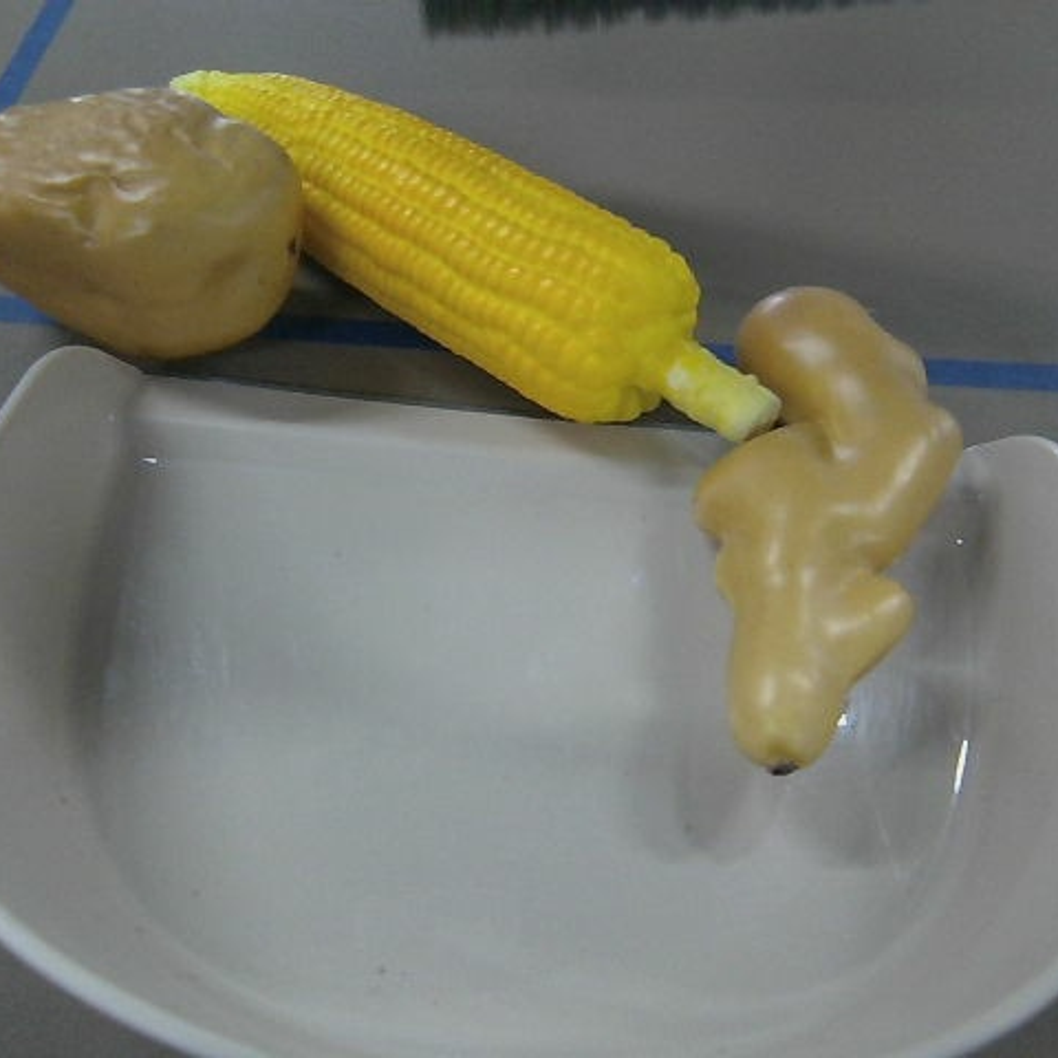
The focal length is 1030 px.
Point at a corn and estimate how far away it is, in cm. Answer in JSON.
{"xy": [536, 285], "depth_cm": 23.9}
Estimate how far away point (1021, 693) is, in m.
0.213
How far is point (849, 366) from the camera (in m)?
0.240
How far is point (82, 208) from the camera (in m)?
0.234
